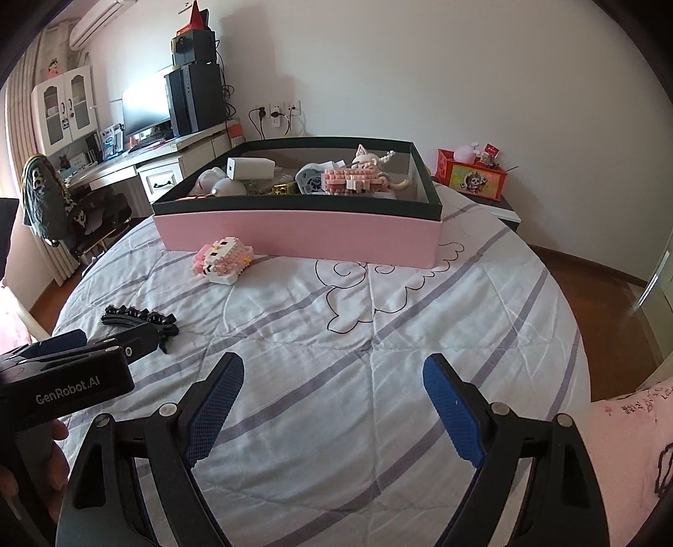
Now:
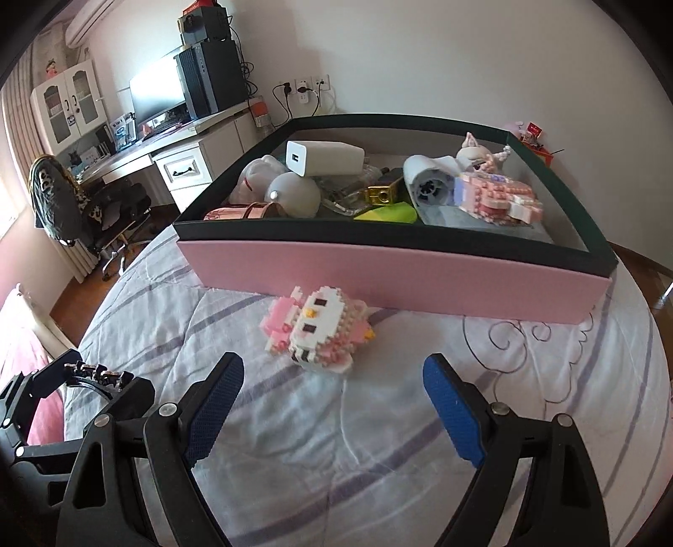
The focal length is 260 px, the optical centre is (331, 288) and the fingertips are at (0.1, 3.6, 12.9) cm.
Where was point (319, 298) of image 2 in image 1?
[224, 242]
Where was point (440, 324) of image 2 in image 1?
[301, 261]
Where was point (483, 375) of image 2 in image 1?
[321, 289]
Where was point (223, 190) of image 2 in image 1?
[185, 189]
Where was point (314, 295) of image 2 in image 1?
[222, 240]
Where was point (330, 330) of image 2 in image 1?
[223, 254]
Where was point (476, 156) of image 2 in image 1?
[364, 161]
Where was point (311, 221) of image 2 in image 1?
[229, 197]
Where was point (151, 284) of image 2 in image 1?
[131, 250]
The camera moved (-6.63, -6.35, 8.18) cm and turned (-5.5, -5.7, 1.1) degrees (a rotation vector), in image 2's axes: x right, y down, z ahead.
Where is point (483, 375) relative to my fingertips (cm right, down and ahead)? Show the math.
Match in image 1: (321, 289)
Lens distortion: too large to triangulate
Depth ≈ 11.2 cm
Right of the camera ≈ 7.8 cm
Down from the camera ≈ 4.5 cm
Offset = (right, down, depth) − fingertips = (7.8, 4.5, 11.2) − (0.1, 3.6, 12.9) = (7.7, 0.9, -1.7) cm
Between the fingers? no
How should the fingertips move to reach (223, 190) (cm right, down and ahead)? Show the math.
Match in image 1: (185, 189)
Lens distortion: too large to triangulate
Depth ≈ 18.1 cm
Right of the camera ≈ -8.4 cm
Down from the camera ≈ -7.7 cm
Offset = (right, down, depth) − fingertips = (-8.4, -7.7, 18.1) − (0.1, 3.6, 12.9) = (-8.5, -11.3, 5.2) cm
Between the fingers? no
